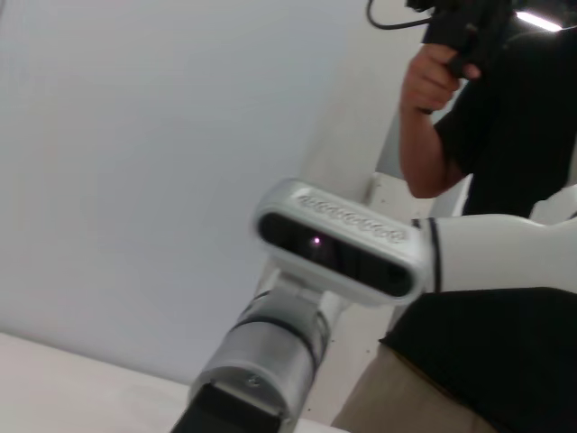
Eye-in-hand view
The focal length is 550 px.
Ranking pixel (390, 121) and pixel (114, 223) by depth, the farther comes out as pixel (390, 121).
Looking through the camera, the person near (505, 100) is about 79.1 cm away.
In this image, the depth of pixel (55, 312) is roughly 67.7 cm.
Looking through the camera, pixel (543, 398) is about 70.9 cm away.
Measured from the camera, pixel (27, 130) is 61.7 cm away.
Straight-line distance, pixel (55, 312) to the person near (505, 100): 66.9 cm.
